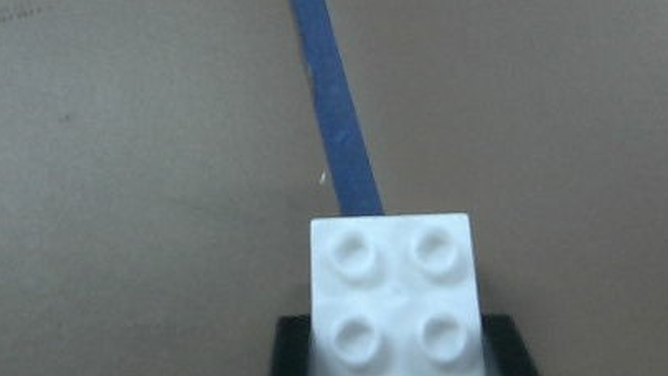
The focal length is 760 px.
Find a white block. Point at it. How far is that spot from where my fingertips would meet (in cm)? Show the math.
Where the fingertips would meet: at (396, 370), depth ≈ 16.0 cm
White block: at (395, 291), depth ≈ 14.4 cm
Forward = object depth - fingertip depth = 14.4 - 16.0 = -1.6 cm
Right of the fingertips ≈ -0.1 cm
Down from the fingertips ≈ -2.1 cm
Total distance = √(forward² + right² + down²) = √((-1.6)² + (-0.1)² + (-2.1)²) = 2.6 cm
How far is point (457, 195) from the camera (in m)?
0.181
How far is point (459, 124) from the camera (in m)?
0.189
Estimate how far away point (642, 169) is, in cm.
18.2
